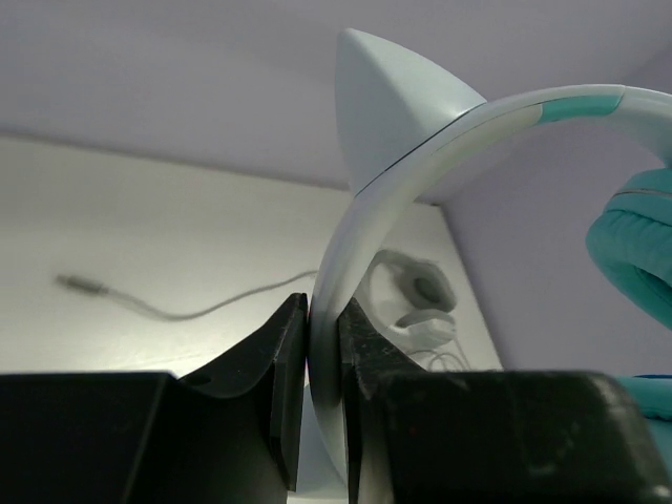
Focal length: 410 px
[INFO] the spot at pixel (235,173) depth from viewpoint: 68.7 cm
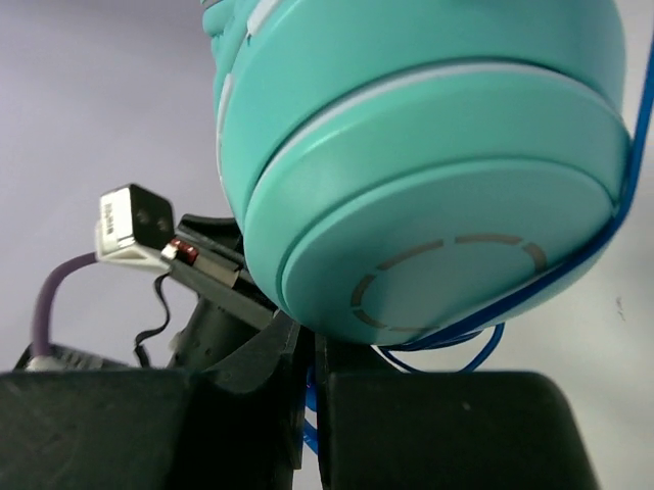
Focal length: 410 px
[INFO] the spot at pixel (366,45) depth from viewpoint: 6.2 cm
